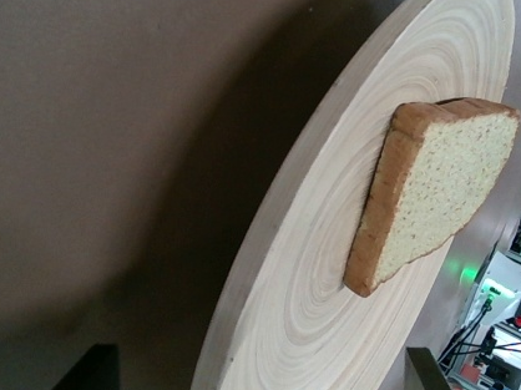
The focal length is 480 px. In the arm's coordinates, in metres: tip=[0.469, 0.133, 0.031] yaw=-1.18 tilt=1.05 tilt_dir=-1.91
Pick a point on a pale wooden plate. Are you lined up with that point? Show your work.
Pale wooden plate: pixel (299, 351)
Going straight down, the gripper lands at: (185, 300)
Error right in the picture ≈ 0.049 m
Error up in the picture ≈ -0.091 m
Picture right, in the arm's axes = (cos(yaw), sin(yaw)) = (cos(-1.18), sin(-1.18)) = (0.381, -0.925)
Picture up, in the arm's axes = (-sin(yaw), cos(yaw)) = (0.925, 0.381)
Move = error right × picture right + error up × picture up = 0.049 × (0.381, -0.925) + (-0.091) × (0.925, 0.381) = (-0.066, -0.080) m
Target = tip + move = (0.469, 0.133) + (-0.066, -0.080) = (0.403, 0.053) m
Distance to move = √((-0.066)² + (-0.080)²) = 0.104 m
Lined up (within 0.02 m)? 0.104 ≥ 0.02, so no
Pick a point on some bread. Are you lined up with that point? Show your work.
Bread: pixel (446, 150)
Going straight down, the gripper lands at: (185, 300)
Error right in the picture ≈ 0.159 m
Error up in the picture ≈ -0.011 m (measured parallel to the ground, though from here the point appears above the landing spot)
Picture right, in the arm's axes = (cos(yaw), sin(yaw)) = (cos(-1.18), sin(-1.18)) = (0.381, -0.925)
Picture up, in the arm's axes = (-sin(yaw), cos(yaw)) = (0.925, 0.381)
Move = error right × picture right + error up × picture up = 0.159 × (0.381, -0.925) + (-0.011) × (0.925, 0.381) = (0.050, -0.151) m
Target = tip + move = (0.469, 0.133) + (0.050, -0.151) = (0.519, -0.018) m
Distance to move = √(0.050² + (-0.151)²) = 0.159 m
Lined up (within 0.02 m)? 0.159 ≥ 0.02, so no
